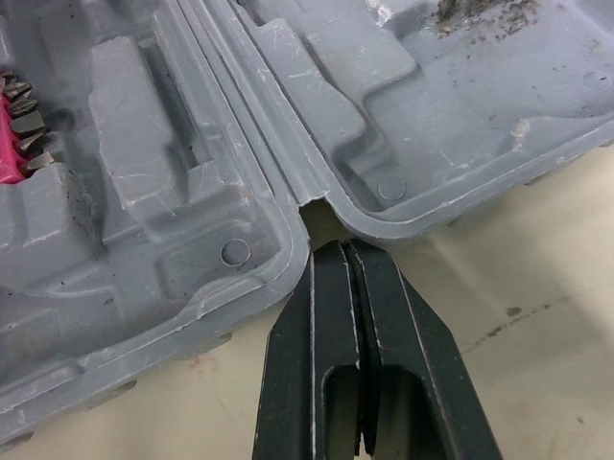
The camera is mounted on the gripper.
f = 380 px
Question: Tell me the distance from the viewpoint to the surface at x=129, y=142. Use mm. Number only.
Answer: 109

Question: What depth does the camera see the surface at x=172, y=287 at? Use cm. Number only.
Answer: 10.4

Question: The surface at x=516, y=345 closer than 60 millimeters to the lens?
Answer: No.

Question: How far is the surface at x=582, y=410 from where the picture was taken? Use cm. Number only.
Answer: 9.1

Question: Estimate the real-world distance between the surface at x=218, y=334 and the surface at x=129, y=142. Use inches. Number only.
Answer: 2.5

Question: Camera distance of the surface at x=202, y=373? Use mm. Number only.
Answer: 103

